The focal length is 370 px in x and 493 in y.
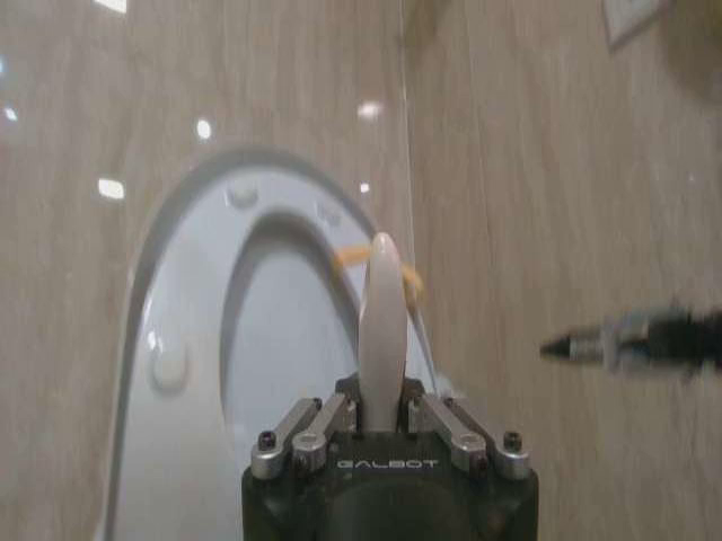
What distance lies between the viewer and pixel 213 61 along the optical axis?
83.3cm

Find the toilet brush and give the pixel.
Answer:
[386,326]

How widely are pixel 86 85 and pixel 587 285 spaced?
0.964 m

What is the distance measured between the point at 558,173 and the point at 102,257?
856mm

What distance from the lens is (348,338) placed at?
55.3 centimetres

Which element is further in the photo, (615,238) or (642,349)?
(615,238)

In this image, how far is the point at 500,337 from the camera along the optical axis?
0.786 m

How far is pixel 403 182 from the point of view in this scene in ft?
3.424

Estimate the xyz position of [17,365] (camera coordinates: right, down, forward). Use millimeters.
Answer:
(-514, 104, 537)

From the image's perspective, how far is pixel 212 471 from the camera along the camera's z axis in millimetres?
359

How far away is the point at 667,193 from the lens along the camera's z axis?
556 millimetres

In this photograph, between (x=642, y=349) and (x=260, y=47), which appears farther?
(x=260, y=47)

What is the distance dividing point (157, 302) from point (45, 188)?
40.6cm

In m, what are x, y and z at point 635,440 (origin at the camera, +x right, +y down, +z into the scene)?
(0.417, 0.193, 0.553)

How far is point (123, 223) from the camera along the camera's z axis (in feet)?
2.159

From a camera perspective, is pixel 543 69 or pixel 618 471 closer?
pixel 618 471

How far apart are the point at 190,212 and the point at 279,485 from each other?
0.429 meters

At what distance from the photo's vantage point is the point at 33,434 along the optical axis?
52.7 cm
